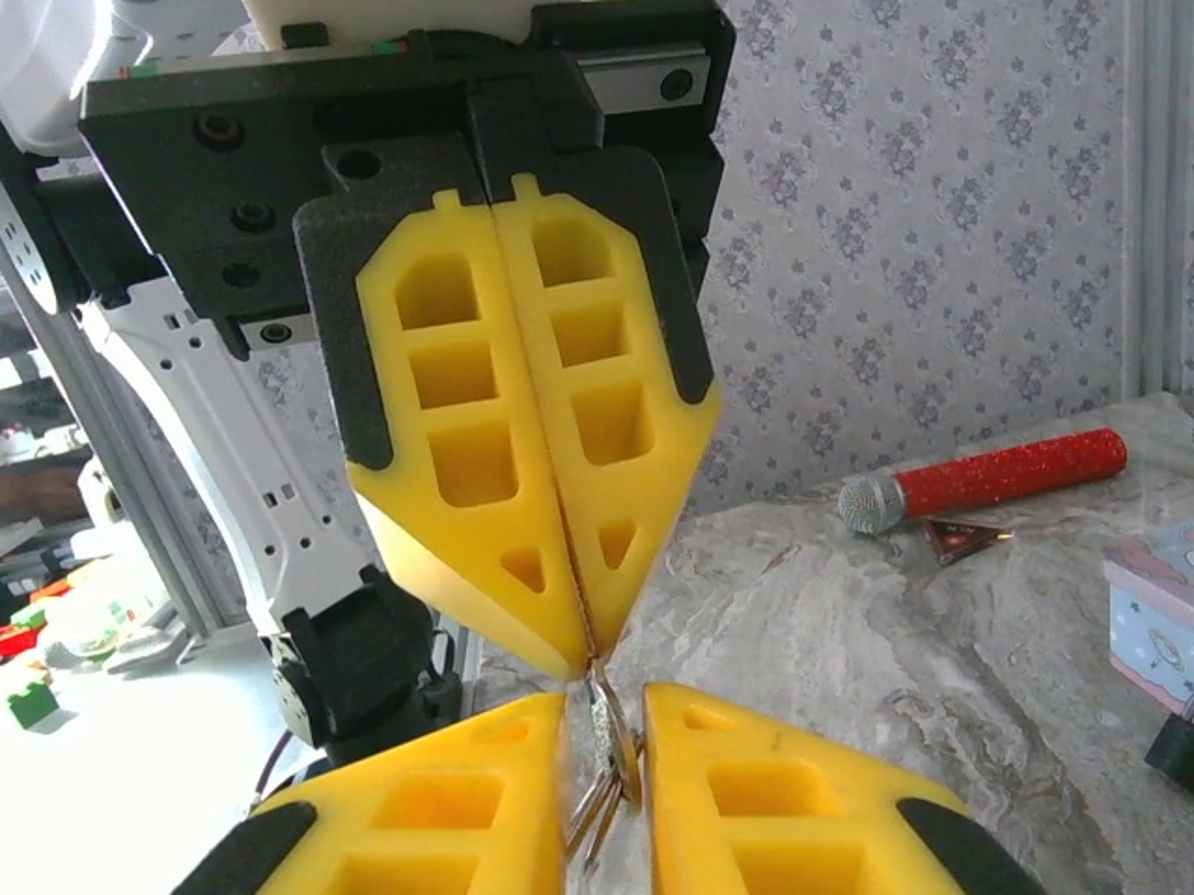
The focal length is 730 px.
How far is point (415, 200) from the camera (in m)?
0.098
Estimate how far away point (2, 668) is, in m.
0.742
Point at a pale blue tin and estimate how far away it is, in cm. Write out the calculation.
Position in the image: (1148, 616)
Opposite edges: (1148, 532), (1148, 692)
Apparent size = 692 − 532 = 160 px
Real size ≈ 8.8 cm
Distance = focal length × real size ÷ apparent size = 730 × 8.8 ÷ 160 = 40.2 cm
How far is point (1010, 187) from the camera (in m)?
0.703
